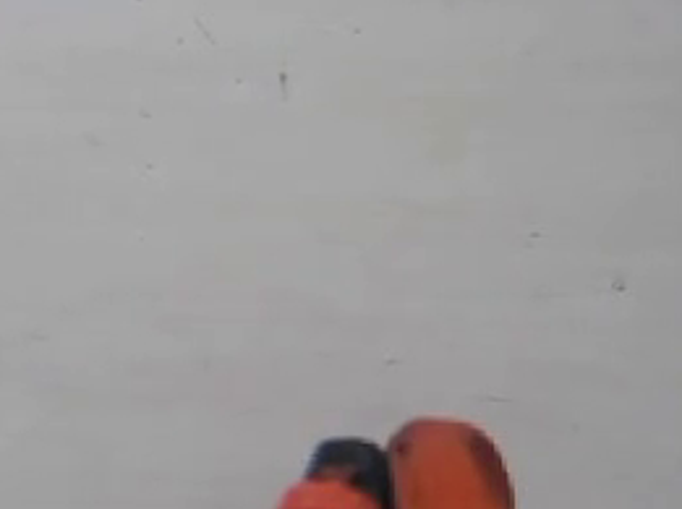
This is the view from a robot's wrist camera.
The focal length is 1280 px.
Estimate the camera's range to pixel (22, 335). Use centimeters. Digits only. 40.9
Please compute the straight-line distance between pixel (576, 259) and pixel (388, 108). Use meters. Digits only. 0.118
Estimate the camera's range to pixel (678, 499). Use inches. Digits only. 13.4
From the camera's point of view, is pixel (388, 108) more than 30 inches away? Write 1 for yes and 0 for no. 0
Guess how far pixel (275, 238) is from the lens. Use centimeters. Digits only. 44.1
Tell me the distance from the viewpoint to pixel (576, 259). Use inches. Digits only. 16.6
